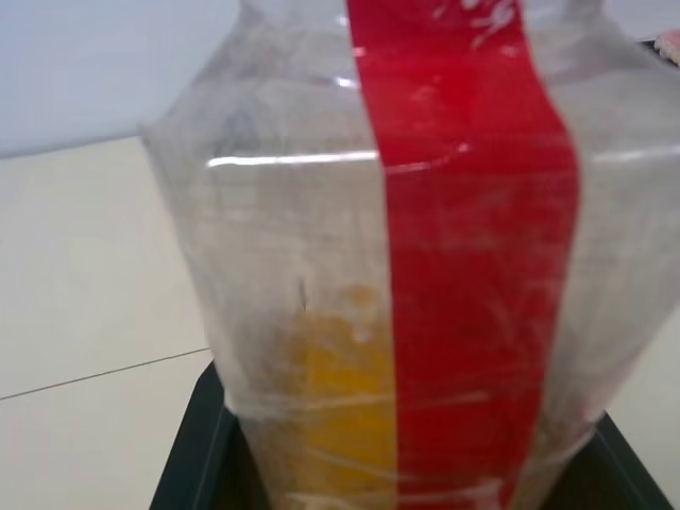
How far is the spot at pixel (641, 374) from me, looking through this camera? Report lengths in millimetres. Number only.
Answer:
158
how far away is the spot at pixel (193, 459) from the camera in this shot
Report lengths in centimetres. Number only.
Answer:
5.9
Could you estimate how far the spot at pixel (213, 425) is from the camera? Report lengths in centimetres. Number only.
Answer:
6.3
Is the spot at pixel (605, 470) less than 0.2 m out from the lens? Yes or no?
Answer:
Yes.
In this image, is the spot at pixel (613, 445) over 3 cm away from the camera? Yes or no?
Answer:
Yes.
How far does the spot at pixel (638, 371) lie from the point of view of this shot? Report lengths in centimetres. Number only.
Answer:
15.9
